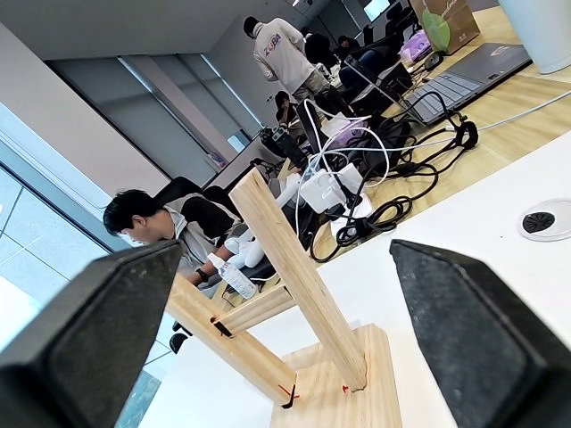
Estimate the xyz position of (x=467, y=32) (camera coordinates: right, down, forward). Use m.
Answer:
(0.597, -0.646, 0.878)

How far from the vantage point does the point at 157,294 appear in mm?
81

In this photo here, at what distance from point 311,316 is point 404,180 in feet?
1.345

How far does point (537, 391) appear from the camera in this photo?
45 mm

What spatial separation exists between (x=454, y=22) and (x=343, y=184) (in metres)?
0.798

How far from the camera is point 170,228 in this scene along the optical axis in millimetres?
1090

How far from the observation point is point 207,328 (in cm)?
26.2

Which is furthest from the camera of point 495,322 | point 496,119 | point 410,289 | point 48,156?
point 48,156

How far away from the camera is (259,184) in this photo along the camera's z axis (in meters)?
0.204

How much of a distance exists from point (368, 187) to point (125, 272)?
59.5 centimetres

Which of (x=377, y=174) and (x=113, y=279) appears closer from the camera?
(x=113, y=279)

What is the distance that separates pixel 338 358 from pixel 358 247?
0.820 ft

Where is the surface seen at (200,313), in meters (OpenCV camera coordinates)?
(-0.082, 0.081, 0.263)

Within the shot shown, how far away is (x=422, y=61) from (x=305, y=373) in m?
1.288

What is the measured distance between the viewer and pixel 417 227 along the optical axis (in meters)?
0.393

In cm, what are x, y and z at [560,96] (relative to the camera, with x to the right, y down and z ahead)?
(40.1, -19.4, 38.5)

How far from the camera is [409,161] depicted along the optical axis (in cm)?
55.9

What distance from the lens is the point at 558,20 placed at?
0.390 m

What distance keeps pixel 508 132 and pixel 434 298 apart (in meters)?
0.488

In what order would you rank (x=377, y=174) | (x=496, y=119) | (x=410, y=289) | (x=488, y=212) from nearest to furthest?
(x=410, y=289)
(x=488, y=212)
(x=496, y=119)
(x=377, y=174)

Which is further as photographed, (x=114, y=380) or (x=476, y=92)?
(x=476, y=92)

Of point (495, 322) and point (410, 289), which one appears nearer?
point (495, 322)

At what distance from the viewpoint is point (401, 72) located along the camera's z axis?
0.985 metres
